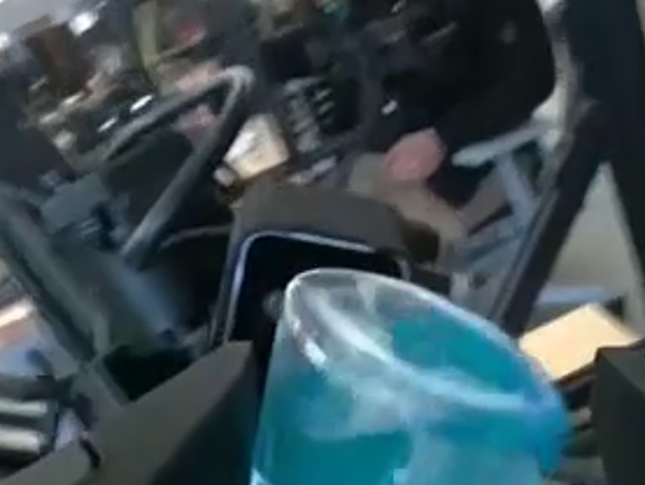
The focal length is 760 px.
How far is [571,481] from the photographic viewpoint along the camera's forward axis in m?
0.20

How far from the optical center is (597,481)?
0.20m

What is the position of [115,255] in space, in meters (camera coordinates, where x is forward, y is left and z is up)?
(0.253, 0.068, -0.004)

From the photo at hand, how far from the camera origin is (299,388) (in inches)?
3.82

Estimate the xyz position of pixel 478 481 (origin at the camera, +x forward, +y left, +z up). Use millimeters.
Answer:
(92, -19, -29)

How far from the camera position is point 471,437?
0.09m

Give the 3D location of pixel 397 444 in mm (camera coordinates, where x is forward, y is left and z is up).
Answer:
(89, -9, -24)

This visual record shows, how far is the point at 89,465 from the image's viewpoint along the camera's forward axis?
71 mm

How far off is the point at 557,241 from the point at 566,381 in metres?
0.15

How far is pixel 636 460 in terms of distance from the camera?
0.09 metres

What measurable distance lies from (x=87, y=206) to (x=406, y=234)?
0.11 m

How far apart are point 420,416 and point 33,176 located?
0.32 m

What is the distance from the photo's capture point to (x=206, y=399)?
85 mm

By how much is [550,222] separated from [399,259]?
0.29m

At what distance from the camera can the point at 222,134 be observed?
0.28m

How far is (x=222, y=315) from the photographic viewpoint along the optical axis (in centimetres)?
20.9

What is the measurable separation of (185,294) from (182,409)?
175 mm
